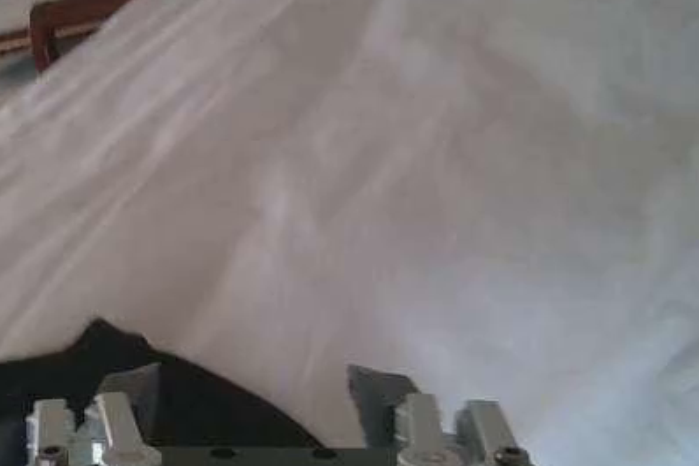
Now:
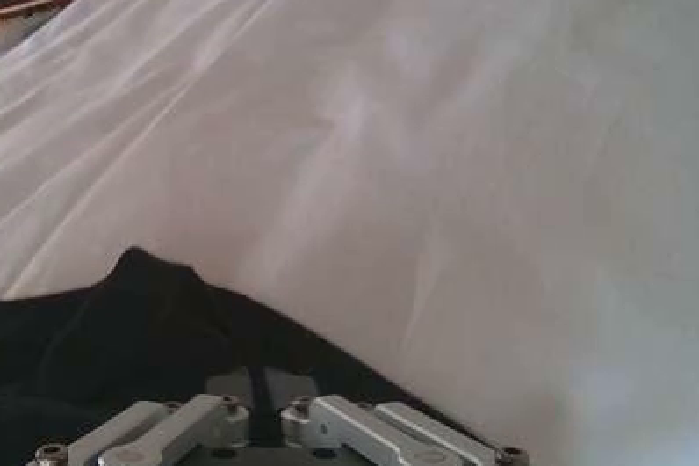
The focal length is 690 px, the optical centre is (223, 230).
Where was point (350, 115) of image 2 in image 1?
[277, 206]
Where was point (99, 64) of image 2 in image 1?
[72, 140]
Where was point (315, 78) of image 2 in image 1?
[252, 169]
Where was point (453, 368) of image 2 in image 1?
[332, 419]
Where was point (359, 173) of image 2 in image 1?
[279, 259]
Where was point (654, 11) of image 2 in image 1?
[514, 127]
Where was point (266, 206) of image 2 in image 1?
[205, 285]
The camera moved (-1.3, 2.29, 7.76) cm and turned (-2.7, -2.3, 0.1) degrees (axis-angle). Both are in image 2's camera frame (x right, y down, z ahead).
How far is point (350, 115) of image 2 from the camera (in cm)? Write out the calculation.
In image 1: (277, 206)
Lens distortion: small
Without the rotation = (277, 206) rotated by (2.7, 2.3, -0.1) degrees = (305, 173)
Disparity in y = 173 - 115 = 58 px
Pixels from centre = 173 - 230 = -57 px
Depth = (focal length × move down - pixels from centre × move ahead) / disparity = (690 × 2.29 - (-57) × 7.76) / 58 = (1580.1 - (-442.32)) / 58 = 2022.42 / 58 = 34.9 cm
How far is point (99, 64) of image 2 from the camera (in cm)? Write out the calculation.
In image 1: (72, 140)
Lens distortion: small
Without the rotation = (72, 140) rotated by (2.7, 2.3, -0.1) degrees = (100, 108)
Disparity in y = 108 - 64 = 44 px
Pixels from centre = 108 - 230 = -122 px
Depth = (focal length × move down - pixels from centre × move ahead) / disparity = (690 × 2.29 - (-122) × 7.76) / 44 = (1580.1 - (-946.72)) / 44 = 2526.82 / 44 = 57.4 cm
